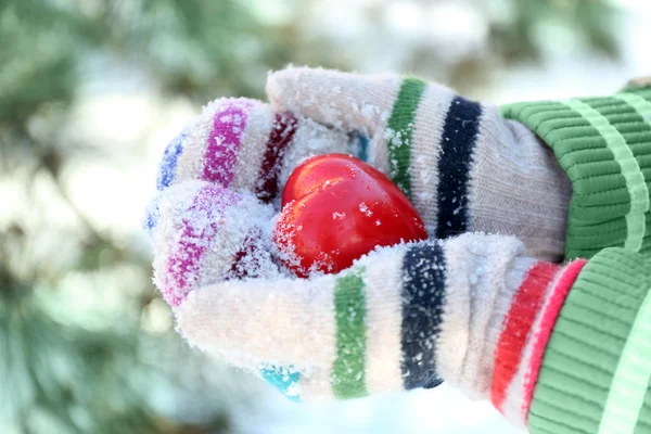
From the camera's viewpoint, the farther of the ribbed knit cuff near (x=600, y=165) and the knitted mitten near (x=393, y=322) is the ribbed knit cuff.
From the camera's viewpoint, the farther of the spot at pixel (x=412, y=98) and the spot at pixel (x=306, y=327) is the spot at pixel (x=412, y=98).
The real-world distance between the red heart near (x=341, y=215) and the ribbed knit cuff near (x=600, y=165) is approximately 140 millimetres.
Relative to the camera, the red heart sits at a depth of 461 millimetres.
